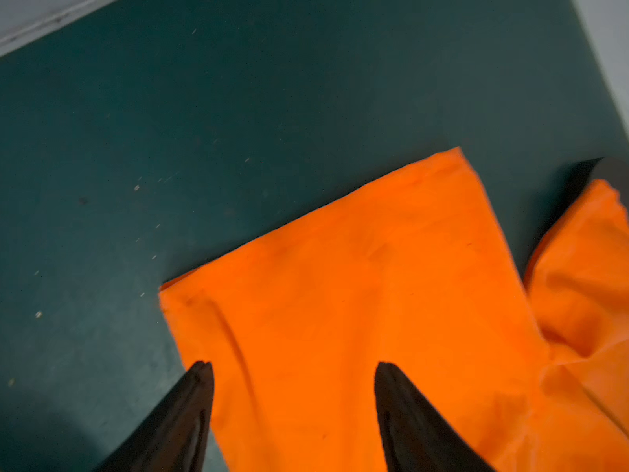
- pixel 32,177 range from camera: 161 millimetres
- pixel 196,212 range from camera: 197 millimetres
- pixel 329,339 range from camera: 226 millimetres
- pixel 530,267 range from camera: 312 millimetres
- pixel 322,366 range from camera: 223 millimetres
